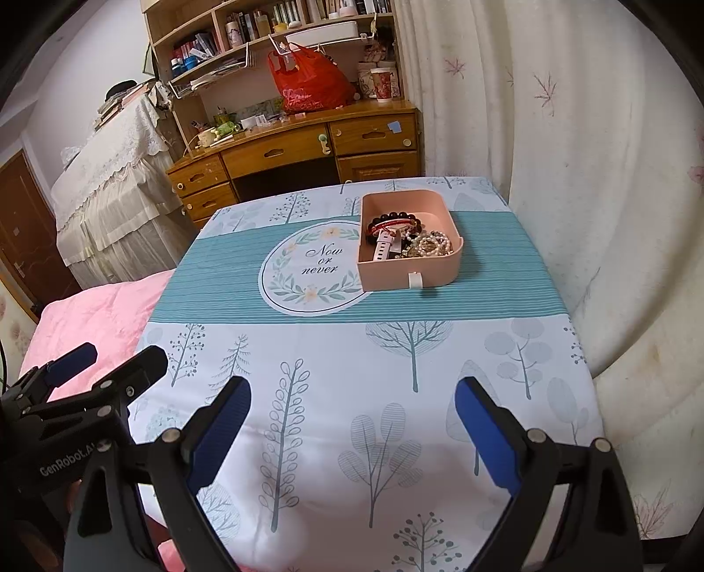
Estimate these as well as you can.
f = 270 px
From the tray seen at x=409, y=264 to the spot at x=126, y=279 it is 191 centimeters.
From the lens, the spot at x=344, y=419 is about 24 centimeters away.
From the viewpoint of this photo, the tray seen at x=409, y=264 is 31 centimeters away.
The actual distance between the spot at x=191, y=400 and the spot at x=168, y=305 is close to 22 centimeters.
